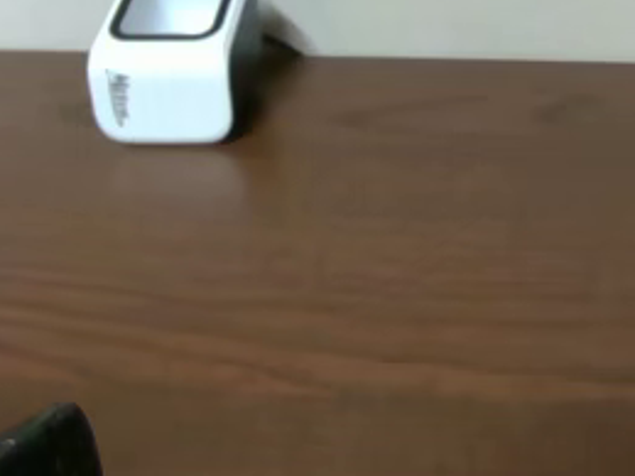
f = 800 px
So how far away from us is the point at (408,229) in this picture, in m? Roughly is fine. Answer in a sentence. The point at (408,229) appears at a camera distance of 0.42 m.
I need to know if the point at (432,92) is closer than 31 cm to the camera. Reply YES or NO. NO.
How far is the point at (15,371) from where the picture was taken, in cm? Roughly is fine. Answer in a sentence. In camera coordinates, the point at (15,371) has a depth of 37 cm.
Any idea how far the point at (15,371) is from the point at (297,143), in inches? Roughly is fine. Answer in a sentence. The distance from the point at (15,371) to the point at (297,143) is 8 in.
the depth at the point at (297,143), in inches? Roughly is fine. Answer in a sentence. The point at (297,143) appears at a camera distance of 20 in.
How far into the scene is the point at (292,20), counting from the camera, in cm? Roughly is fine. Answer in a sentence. Measured from the camera, the point at (292,20) is 62 cm away.
